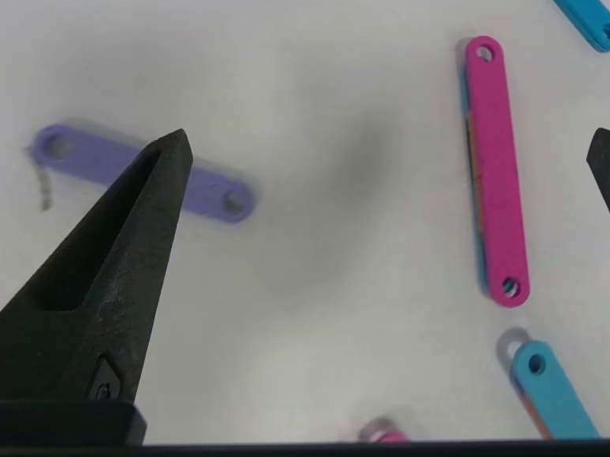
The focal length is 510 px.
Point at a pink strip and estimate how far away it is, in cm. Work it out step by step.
Position in the image: (496, 169)
Edges: (481, 36), (509, 306)
Size in the image = sqrt((509 - 481)^2 + (306 - 36)^2) = 271 px
Physical size ≈ 12.9 cm
Depth = focal length * physical size / size in the image = 510 * 12.9 / 271 = 24.3 cm
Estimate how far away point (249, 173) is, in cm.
22.2
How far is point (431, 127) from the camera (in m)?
0.25
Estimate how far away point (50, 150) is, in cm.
19.4
